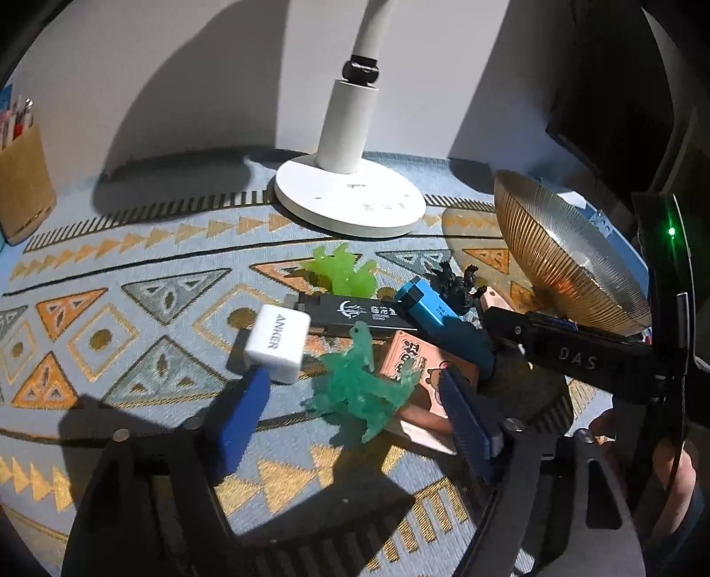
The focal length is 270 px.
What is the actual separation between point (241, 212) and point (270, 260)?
0.068m

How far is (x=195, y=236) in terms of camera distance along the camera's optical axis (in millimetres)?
186

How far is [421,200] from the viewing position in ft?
0.887

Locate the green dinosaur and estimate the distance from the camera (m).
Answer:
[362,393], 0.116 m

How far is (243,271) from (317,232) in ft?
0.236

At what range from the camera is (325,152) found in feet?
0.837

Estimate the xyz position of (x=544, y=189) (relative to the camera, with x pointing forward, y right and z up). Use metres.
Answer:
(0.314, 0.291, 0.161)

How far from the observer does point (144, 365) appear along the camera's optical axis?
0.115m

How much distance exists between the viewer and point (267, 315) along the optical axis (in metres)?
0.126

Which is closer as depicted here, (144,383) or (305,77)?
(144,383)

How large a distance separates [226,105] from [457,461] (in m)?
0.378

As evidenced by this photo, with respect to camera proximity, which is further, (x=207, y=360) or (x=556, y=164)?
(x=556, y=164)

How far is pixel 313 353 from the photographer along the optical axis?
148mm

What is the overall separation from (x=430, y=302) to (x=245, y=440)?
0.408 ft

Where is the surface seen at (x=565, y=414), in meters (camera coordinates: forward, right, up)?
(0.151, 0.168, -0.093)

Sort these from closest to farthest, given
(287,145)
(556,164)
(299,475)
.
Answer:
(299,475)
(287,145)
(556,164)

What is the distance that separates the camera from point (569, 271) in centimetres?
16.5

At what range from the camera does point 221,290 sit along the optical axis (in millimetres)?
161
